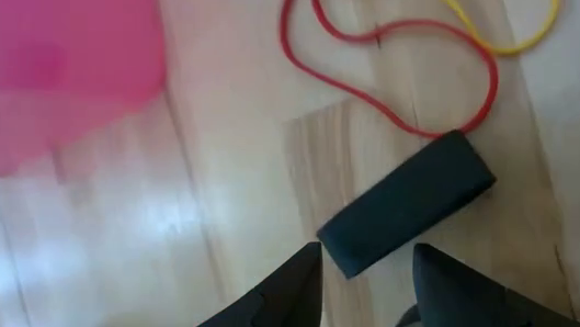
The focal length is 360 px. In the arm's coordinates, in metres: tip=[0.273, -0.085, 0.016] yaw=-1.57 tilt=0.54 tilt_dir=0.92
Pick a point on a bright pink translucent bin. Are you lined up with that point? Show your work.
Bright pink translucent bin: at (74, 48)
Where the gripper would land: (369, 258)
Gap right in the picture: about -0.102 m
Gap up in the picture: about 0.071 m
Picture right, in the arm's axes = (cos(yaw), sin(yaw)) = (cos(-1.57), sin(-1.57)) = (0.001, -1.000)
Picture up, in the arm's axes = (-sin(yaw), cos(yaw)) = (1.000, 0.001)
Move = gap right * picture right + gap up * picture up = -0.102 * (0.001, -1.000) + 0.071 * (1.000, 0.001) = (0.071, 0.102) m
New position = tip + move = (0.273, -0.085) + (0.071, 0.102) = (0.344, 0.017) m
Distance to move = sqrt(0.071^2 + 0.102^2) = 0.124 m
Lined up (within 0.02 m)? 0.124 >= 0.02, so no
